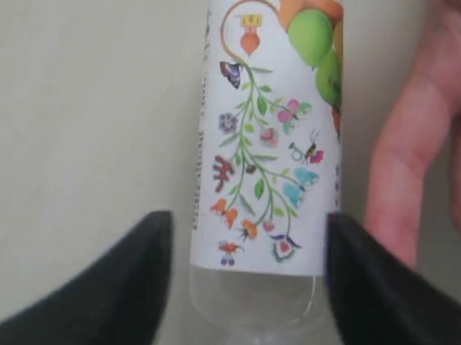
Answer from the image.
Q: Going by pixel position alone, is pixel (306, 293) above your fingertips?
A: no
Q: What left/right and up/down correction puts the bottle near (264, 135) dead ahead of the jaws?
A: right by 0.5 centimetres, then up by 0.3 centimetres
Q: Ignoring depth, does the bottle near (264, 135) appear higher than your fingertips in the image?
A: yes
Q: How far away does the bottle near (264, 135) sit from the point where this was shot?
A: 18.4 centimetres
